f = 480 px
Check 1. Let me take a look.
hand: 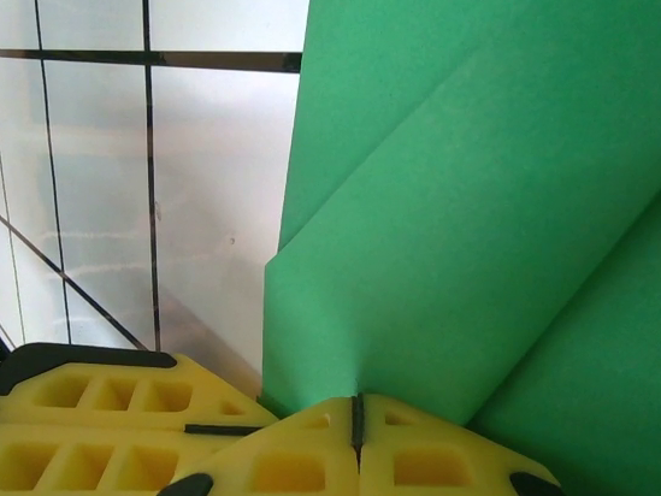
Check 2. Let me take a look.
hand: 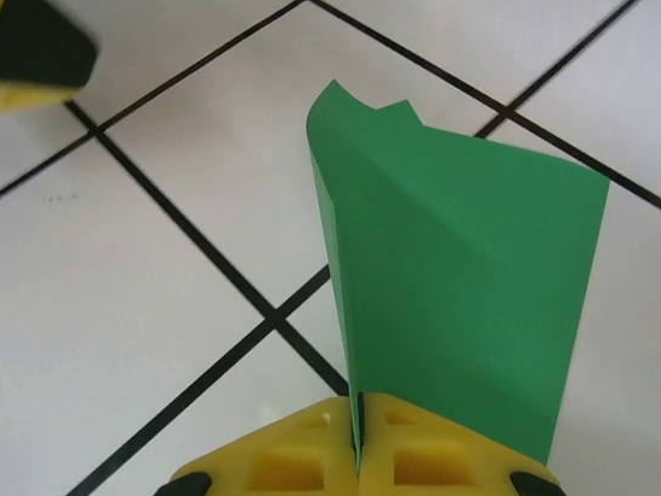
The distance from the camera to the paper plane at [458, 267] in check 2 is thirteen centimetres.
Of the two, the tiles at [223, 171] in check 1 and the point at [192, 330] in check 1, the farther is the point at [192, 330] in check 1.
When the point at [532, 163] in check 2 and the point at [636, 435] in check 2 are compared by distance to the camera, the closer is the point at [636, 435] in check 2.
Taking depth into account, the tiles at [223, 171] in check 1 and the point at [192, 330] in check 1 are five centimetres apart.
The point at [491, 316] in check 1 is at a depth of seven centimetres.
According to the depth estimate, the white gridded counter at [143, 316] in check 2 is thirteen centimetres from the camera.
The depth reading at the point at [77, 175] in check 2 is sixteen centimetres.
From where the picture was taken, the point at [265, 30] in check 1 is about ten centimetres away.
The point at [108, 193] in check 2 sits fifteen centimetres from the camera.
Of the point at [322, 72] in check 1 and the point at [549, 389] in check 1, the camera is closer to the point at [549, 389] in check 1.
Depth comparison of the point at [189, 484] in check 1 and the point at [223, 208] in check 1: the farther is the point at [223, 208] in check 1.
